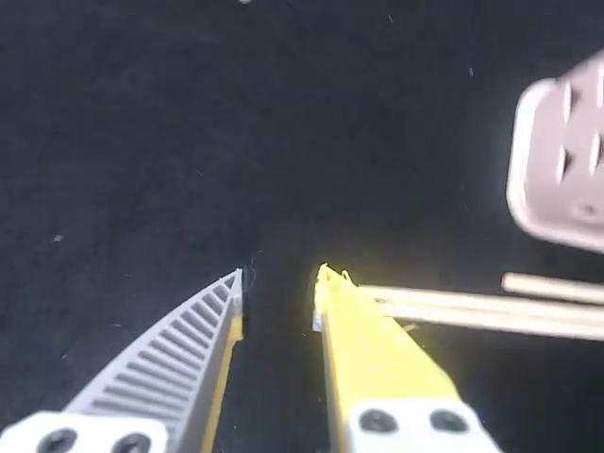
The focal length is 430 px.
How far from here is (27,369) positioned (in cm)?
16.0

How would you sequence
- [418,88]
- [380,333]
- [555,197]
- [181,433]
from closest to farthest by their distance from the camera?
1. [181,433]
2. [380,333]
3. [555,197]
4. [418,88]

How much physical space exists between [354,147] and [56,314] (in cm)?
13.5

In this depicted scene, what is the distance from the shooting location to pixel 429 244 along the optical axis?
0.18 m

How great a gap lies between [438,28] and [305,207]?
0.10 metres

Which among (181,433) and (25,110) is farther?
(25,110)

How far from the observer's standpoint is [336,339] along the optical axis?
0.10 m

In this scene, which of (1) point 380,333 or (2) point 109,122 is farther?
(2) point 109,122

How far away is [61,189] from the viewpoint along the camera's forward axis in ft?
0.55

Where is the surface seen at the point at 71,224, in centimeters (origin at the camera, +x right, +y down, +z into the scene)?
(-8.5, 0.1, 16.7)

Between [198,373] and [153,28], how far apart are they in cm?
14.8

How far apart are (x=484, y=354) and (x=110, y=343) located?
15.0cm

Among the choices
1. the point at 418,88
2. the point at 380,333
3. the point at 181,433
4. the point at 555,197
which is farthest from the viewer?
the point at 418,88

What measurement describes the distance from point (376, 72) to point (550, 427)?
0.551 feet

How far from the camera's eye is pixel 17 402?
15.8 cm

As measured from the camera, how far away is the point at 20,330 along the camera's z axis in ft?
0.53

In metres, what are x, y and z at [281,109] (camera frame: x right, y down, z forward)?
(-0.004, -0.047, 0.182)

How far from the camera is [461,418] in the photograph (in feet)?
0.25

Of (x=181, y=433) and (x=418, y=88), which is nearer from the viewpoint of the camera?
(x=181, y=433)

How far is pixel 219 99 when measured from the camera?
7.06 inches

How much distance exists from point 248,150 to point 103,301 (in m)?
0.08

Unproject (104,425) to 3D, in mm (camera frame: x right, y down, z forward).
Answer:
(-31, 33, 71)

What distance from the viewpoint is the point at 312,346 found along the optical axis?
0.17m
